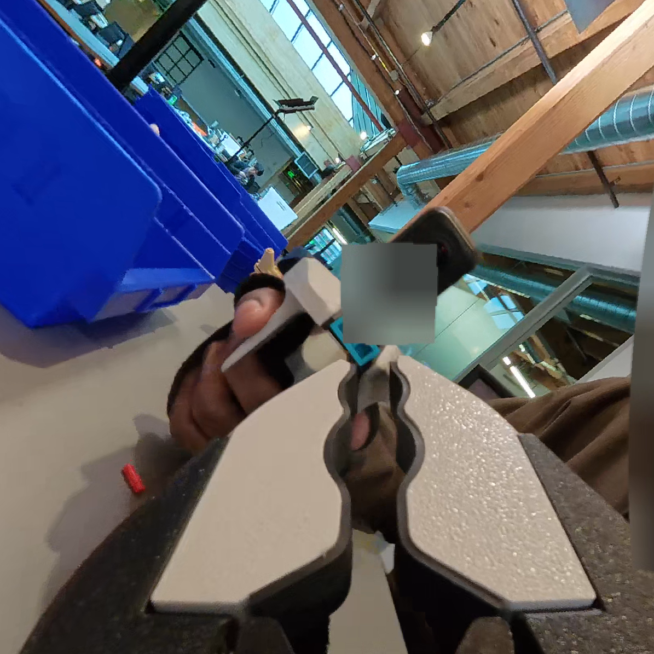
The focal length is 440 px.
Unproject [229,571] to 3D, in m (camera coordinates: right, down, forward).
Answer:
(-0.015, 0.038, 0.064)

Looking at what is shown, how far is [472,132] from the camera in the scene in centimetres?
524.0

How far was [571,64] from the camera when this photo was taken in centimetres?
338.4

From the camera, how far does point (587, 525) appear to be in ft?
0.216

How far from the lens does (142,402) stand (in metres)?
0.280

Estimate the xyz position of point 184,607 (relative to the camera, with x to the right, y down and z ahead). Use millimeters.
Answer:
(-20, 40, 60)

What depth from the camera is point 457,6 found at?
4.198 metres

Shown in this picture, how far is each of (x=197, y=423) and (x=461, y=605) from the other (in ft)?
0.617

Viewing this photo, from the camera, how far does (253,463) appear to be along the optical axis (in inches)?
3.42

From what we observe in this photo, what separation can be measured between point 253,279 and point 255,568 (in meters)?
0.190

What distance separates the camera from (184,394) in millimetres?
240

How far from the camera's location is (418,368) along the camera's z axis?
0.117m

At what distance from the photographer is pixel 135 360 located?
31.4 centimetres

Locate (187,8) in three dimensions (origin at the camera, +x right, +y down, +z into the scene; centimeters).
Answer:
(-37.0, -85.6, 144.2)

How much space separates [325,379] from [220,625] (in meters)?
0.065
